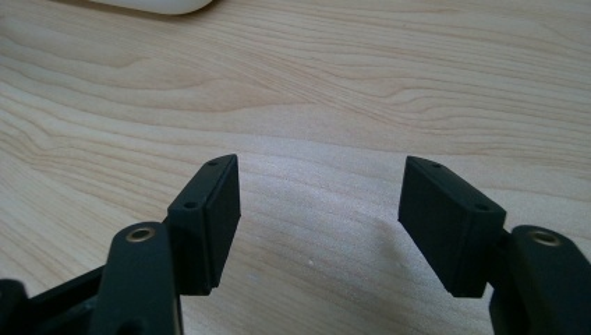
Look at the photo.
In this image, which is closer: the spot at (x=205, y=105) or the spot at (x=358, y=177)?
Options: the spot at (x=205, y=105) | the spot at (x=358, y=177)
Answer: the spot at (x=358, y=177)
Tell me how far into the scene the spot at (x=17, y=85) sits, measured from the camera.
Options: 5.1 centimeters | 18.0 centimeters | 11.8 centimeters | 7.8 centimeters
Answer: 18.0 centimeters
I'm trying to figure out if the spot at (x=298, y=27) or the spot at (x=276, y=168) is closer to the camera. Which?
Options: the spot at (x=298, y=27) | the spot at (x=276, y=168)
Answer: the spot at (x=276, y=168)
